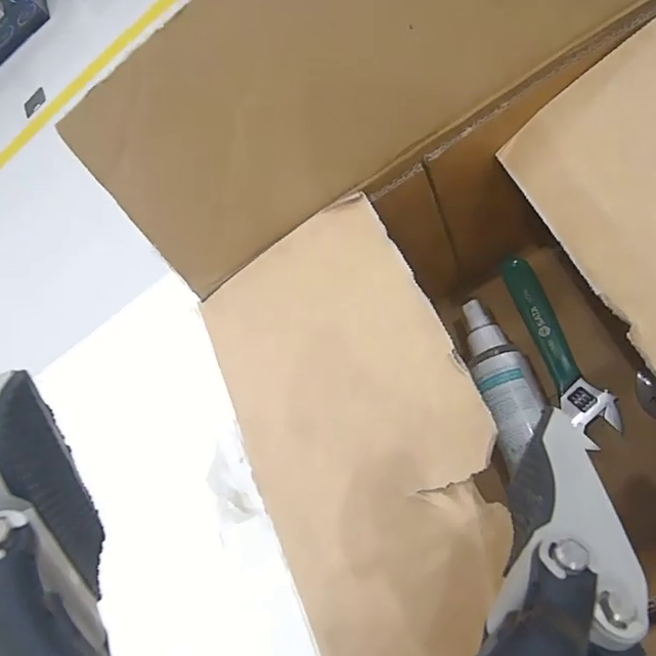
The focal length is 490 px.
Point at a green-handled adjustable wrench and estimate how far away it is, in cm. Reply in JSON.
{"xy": [582, 401], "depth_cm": 30.7}
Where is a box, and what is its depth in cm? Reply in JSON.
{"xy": [333, 135], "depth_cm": 23.8}
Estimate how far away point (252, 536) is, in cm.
42.6
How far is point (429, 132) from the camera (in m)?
0.241
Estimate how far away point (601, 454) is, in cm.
30.4
